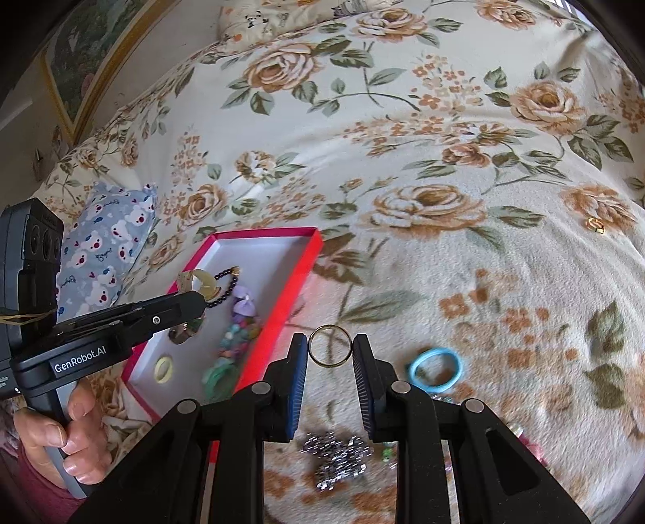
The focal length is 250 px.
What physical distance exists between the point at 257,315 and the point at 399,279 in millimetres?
161

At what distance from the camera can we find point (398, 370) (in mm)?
179

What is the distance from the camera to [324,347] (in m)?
0.221

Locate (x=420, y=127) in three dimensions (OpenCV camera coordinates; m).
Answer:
(0.185, -0.296, 0.403)

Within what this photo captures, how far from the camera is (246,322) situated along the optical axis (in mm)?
270

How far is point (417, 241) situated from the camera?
25.6cm

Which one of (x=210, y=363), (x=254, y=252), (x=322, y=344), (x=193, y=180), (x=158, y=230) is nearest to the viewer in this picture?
(x=322, y=344)

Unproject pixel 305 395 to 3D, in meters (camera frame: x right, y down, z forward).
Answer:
(-0.018, 0.099, 0.190)

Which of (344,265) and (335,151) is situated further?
(335,151)

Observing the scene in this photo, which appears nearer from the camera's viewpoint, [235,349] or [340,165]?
[235,349]

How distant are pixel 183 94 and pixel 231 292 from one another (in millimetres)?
565

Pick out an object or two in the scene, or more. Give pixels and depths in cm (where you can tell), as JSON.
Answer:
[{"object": "thin gold ring", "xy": [329, 346]}, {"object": "yellow ring", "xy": [164, 369]}, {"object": "blue ring", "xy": [437, 369]}, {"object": "red box", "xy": [278, 290]}, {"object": "bedspread", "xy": [403, 121], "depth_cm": 41.0}]

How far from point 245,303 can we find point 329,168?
317 mm

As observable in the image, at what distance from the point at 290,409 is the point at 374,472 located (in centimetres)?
11.2

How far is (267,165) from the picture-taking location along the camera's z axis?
518 millimetres

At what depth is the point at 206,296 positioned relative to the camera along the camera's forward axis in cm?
16.6

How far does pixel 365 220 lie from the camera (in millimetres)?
316

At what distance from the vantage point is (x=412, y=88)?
36.4 centimetres
